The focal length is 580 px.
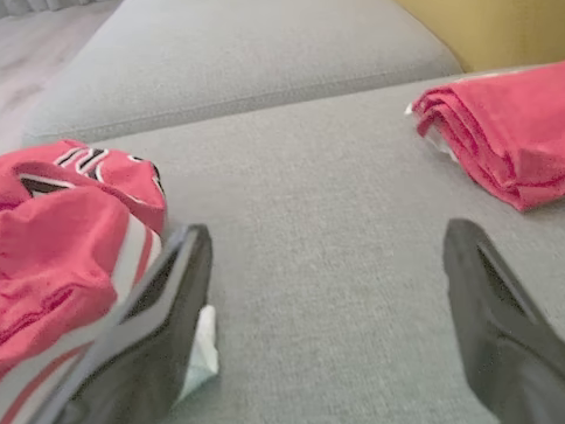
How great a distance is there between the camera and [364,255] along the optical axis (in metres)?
0.284

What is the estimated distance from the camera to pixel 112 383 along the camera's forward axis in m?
0.076

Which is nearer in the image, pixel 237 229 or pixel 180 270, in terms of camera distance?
pixel 180 270

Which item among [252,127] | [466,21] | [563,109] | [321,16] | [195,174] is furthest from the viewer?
[321,16]

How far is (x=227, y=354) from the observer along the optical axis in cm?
24.5

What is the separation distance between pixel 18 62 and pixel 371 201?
253.1 cm

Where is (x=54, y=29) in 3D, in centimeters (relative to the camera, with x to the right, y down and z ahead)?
(-115.6, -92.7, 295.7)

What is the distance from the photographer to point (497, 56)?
64.4cm

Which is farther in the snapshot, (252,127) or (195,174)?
(252,127)

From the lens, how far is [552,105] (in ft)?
1.004

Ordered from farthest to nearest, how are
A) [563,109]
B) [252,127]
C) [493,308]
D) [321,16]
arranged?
[321,16] > [252,127] > [563,109] > [493,308]

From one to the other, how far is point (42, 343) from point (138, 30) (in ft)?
2.552

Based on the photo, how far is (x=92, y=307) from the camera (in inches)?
7.77

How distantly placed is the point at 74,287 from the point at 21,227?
4.2 centimetres

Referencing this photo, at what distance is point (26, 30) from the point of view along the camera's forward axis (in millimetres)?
3085

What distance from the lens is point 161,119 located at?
653 millimetres

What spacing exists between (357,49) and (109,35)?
461 mm

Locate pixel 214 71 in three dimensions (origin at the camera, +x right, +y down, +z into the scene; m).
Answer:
(-0.081, -0.167, 0.686)

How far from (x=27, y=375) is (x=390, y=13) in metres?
0.736

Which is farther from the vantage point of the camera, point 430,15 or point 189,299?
point 430,15

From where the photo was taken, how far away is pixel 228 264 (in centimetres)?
29.4

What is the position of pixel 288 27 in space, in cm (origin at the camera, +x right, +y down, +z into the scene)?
(0.9, -24.7, 76.0)

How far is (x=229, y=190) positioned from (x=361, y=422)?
0.596 feet
